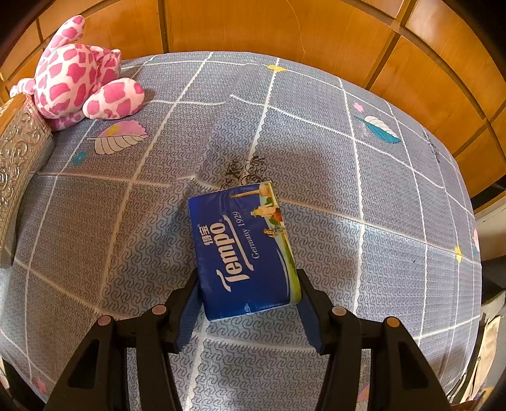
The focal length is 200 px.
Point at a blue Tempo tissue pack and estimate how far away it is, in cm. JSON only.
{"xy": [240, 247], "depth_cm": 10.1}
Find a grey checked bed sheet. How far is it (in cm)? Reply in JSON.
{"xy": [379, 189], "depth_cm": 16.3}
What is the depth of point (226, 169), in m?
0.15
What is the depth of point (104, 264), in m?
0.11
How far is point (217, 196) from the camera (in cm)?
11.3
